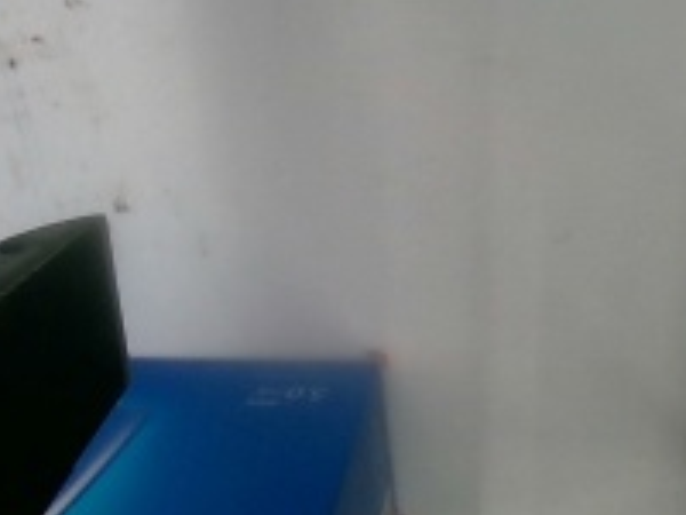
Input: Where along the depth axis is the blue carton at (228, 509), counting from the camera? [inches]
Output: 11
Input: From where the camera is, is the spot at (135, 269) the more distant one compared to the spot at (73, 441)? True or false?
Output: true
Input: Please give distance of the spot at (18, 482) from the blue carton at (228, 509). [inches]
Output: 8
Input: How far off is the spot at (269, 451) from whoever took this picture? [inches]
Output: 12
Input: Find which of the spot at (18, 482) and the spot at (512, 338) lies farther from the camera.
Output: spot at (512, 338)
Input: farther from camera: the spot at (612, 506) or the spot at (217, 448)?
Output: spot at (612, 506)
